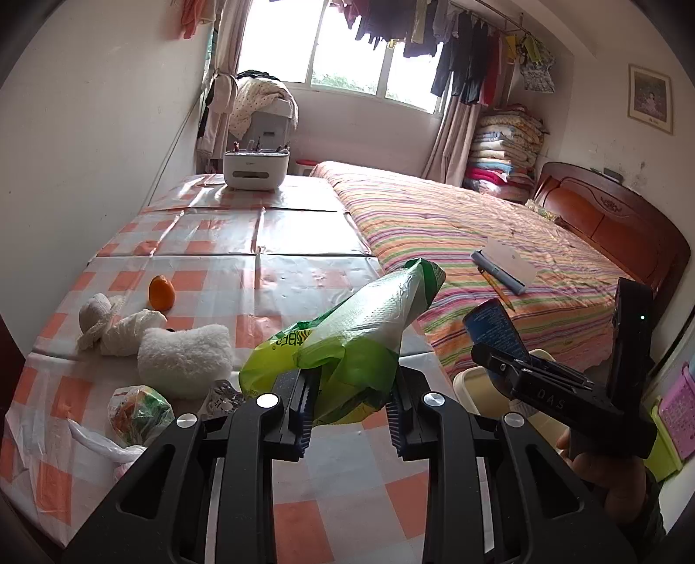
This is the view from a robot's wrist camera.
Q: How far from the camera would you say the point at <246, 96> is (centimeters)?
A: Judging by eye, the point at <246, 96> is 154.2 centimetres from the camera.
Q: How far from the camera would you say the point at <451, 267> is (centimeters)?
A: Judging by eye, the point at <451, 267> is 52.4 centimetres from the camera.
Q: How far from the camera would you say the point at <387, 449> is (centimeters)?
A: Judging by eye, the point at <387, 449> is 20.2 centimetres from the camera.
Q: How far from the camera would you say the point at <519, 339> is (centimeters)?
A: Judging by eye, the point at <519, 339> is 19.4 centimetres from the camera.
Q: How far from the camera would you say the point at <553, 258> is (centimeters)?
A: Judging by eye, the point at <553, 258> is 79.7 centimetres from the camera.
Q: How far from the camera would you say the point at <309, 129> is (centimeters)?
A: Judging by eye, the point at <309, 129> is 234.2 centimetres from the camera.
